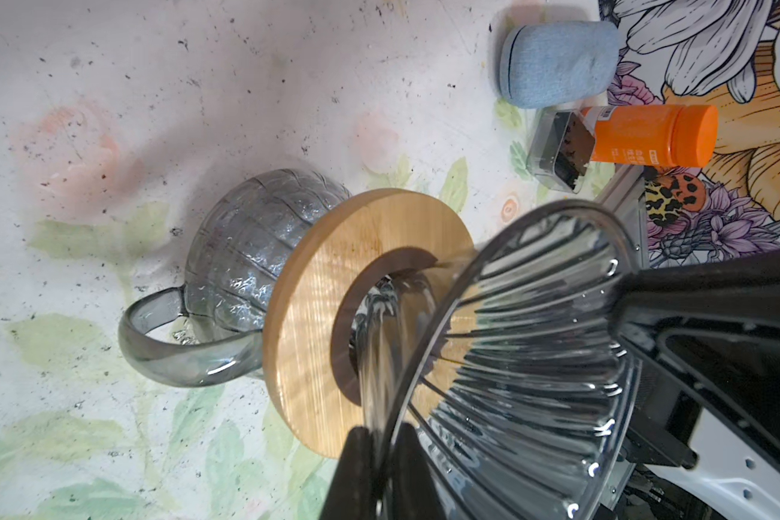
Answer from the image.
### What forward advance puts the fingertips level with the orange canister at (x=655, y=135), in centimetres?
29.2 centimetres

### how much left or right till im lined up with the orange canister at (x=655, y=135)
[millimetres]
right: 249 millimetres

